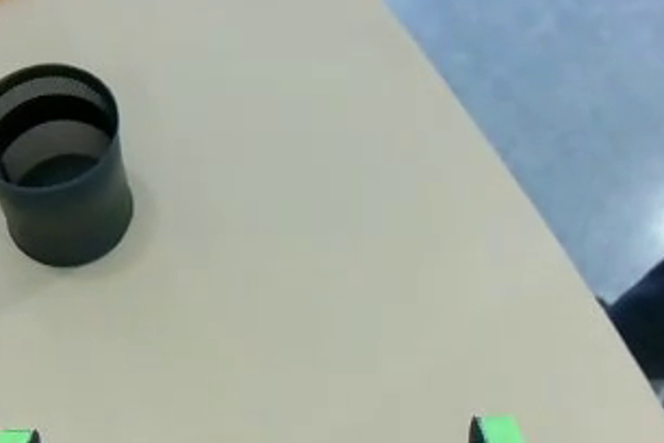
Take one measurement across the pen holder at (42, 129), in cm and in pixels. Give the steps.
Actual span ~ 12.1 cm
Edges: (18, 72), (102, 254)
Span in the image = sqrt((102 - 18)**2 + (254 - 72)**2) = 200 px
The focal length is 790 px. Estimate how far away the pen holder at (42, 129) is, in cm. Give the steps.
Depth = focal length * actual span / span in the image = 790 * 12.1 / 200 = 47.8 cm
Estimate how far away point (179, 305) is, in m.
0.476
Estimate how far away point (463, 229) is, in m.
0.508
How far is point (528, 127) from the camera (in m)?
1.737
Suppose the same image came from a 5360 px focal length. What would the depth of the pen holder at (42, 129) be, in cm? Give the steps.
Depth = focal length * actual span / span in the image = 5360 * 12.1 / 200 = 324.3 cm
